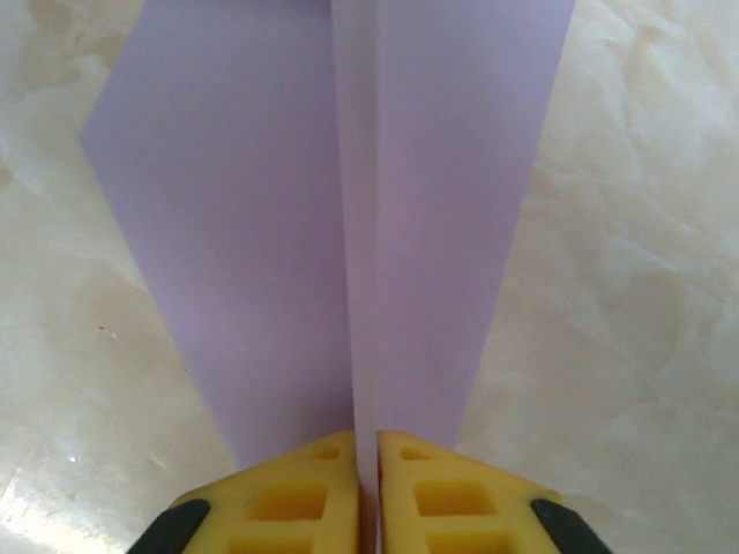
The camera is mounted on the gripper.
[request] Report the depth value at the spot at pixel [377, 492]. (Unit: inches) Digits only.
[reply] 2.9
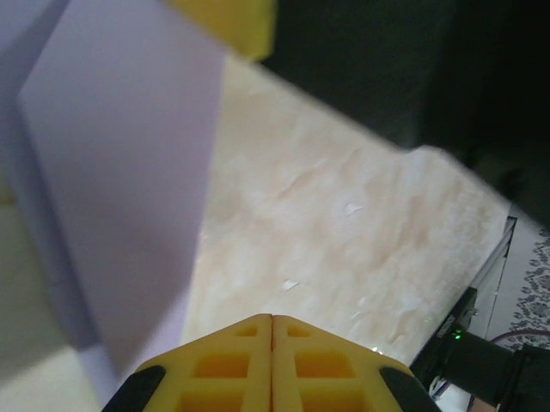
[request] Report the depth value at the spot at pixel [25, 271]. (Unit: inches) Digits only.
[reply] 3.0
